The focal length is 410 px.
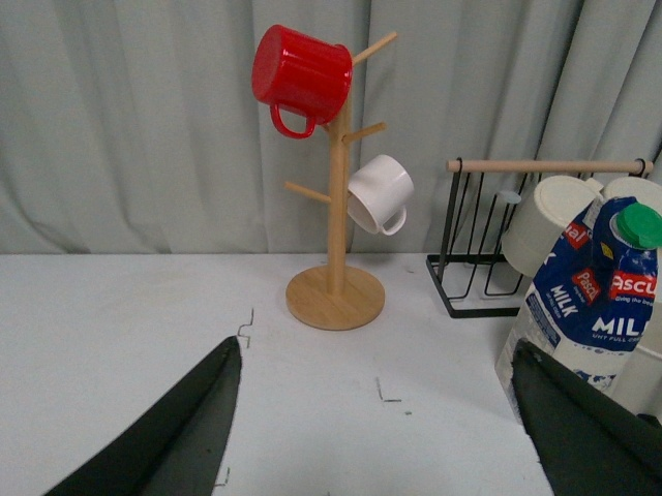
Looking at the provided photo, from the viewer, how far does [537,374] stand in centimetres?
8.8

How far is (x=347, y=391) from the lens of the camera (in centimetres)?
41.0

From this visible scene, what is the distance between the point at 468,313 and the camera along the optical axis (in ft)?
1.671

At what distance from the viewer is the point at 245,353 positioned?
17.80 inches

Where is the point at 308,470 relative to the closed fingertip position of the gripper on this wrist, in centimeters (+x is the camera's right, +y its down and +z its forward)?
(-2.7, 15.8, 23.8)

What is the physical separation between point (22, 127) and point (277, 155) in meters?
0.310

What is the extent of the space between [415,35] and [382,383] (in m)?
0.370

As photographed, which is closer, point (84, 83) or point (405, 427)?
point (405, 427)

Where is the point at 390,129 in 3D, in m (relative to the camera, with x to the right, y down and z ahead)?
(0.072, -0.152, 0.502)

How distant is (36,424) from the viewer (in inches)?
14.73

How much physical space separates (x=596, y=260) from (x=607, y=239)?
29 mm

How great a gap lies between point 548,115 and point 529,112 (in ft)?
0.130

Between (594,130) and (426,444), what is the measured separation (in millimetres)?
444

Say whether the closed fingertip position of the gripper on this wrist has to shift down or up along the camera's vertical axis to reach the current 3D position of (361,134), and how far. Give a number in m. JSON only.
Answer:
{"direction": "up", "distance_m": 0.132}

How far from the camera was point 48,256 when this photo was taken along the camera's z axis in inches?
24.17

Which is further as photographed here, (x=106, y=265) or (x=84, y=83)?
(x=106, y=265)

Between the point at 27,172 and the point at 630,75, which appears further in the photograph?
the point at 27,172

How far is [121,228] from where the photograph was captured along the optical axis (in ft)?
1.922

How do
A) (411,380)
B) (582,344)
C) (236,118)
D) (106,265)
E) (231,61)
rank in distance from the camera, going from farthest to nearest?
(106,265) > (236,118) > (231,61) > (411,380) > (582,344)

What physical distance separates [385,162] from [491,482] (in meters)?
0.330

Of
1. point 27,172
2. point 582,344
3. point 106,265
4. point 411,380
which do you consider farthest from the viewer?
point 106,265

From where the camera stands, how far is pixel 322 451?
0.355 meters

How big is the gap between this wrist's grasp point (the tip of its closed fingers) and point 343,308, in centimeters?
40.2

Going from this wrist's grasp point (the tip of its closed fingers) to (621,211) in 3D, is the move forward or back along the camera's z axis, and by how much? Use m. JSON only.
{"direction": "forward", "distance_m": 0.191}

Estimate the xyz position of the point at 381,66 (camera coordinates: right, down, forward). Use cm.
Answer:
(5.6, -20.8, 45.6)

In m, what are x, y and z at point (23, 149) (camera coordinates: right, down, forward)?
(-0.386, -0.132, 0.514)

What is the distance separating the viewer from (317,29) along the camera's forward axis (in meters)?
0.438
